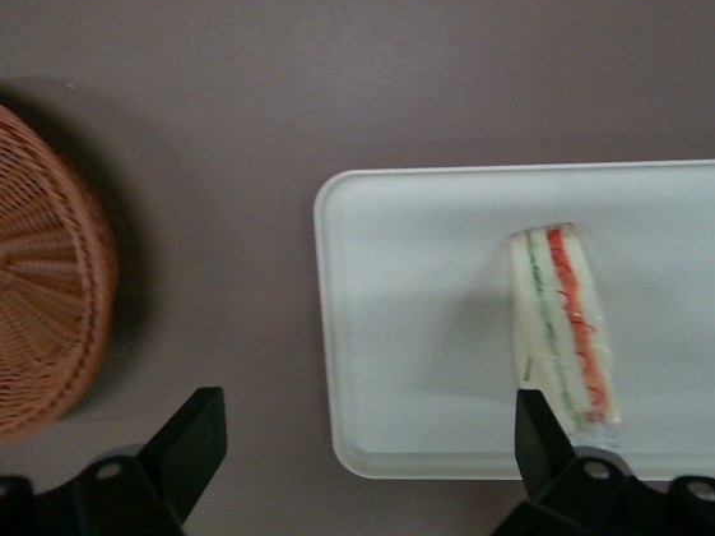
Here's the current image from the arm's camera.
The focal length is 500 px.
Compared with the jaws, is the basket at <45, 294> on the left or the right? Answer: Left.
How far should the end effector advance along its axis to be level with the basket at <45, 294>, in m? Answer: 0.240 m.
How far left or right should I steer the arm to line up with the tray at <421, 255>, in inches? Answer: Right 0.8 in.
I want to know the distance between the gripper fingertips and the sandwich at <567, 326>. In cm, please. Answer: 20.7 cm.
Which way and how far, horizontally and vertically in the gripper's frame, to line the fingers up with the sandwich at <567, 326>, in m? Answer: Right 0.119 m, then down 0.036 m.
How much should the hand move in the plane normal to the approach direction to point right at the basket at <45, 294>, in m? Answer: Left 0.288 m, then down 0.035 m.
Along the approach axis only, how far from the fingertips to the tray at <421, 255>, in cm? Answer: 22.9 cm.
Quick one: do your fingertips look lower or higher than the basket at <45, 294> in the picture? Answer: Lower.
